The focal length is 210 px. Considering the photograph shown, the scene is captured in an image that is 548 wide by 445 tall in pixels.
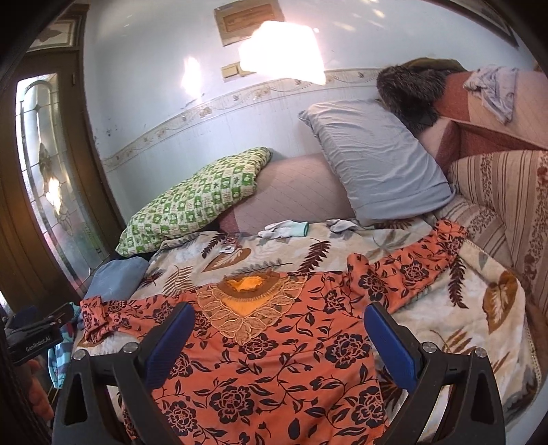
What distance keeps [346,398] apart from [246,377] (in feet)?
0.552

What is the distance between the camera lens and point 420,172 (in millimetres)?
531

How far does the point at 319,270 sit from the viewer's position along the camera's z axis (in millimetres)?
526

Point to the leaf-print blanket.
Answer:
[493, 308]

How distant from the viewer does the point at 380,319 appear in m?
0.094

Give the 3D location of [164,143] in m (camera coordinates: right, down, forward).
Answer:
(-0.635, -0.539, 0.957)

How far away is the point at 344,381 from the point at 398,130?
0.803 meters

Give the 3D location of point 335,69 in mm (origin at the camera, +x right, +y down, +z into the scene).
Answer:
(258, -776, 690)

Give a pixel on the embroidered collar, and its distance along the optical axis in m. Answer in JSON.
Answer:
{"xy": [247, 300], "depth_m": 0.475}

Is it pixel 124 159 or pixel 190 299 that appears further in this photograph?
pixel 124 159

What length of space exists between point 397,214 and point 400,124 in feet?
1.378

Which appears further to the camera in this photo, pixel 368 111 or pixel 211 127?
pixel 211 127

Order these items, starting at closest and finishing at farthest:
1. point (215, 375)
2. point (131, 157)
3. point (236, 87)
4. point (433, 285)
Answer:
point (215, 375) → point (433, 285) → point (236, 87) → point (131, 157)

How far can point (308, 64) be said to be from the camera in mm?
695

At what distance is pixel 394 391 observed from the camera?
219 millimetres

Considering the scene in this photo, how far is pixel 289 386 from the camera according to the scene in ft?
0.881

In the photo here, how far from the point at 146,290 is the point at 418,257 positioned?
81.4 cm

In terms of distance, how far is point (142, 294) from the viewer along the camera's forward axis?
57.0 cm

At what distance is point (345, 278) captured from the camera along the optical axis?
1.490 feet
